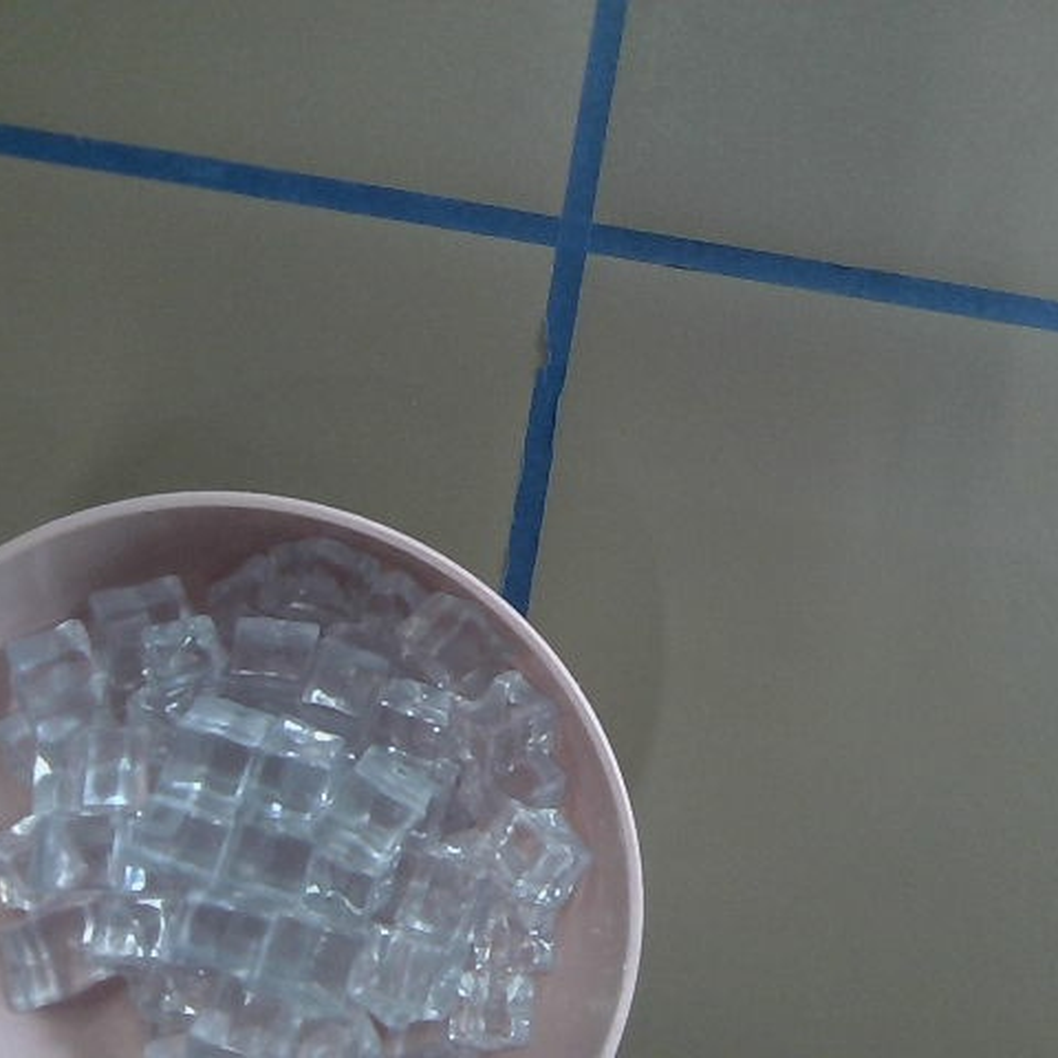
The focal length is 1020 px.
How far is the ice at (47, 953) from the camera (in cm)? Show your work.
Real size ≈ 2.5 cm
Edge pixels: (36, 913), (61, 998)
Size in pixels = √((61 - 36)² + (998 - 913)²) = 89 px
Distance from the camera = focal length × real size / size in pixels = 1020 × 2.5 / 89 = 28.7 cm
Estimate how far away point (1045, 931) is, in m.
0.35
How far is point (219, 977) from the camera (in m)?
0.28
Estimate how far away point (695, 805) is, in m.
0.35
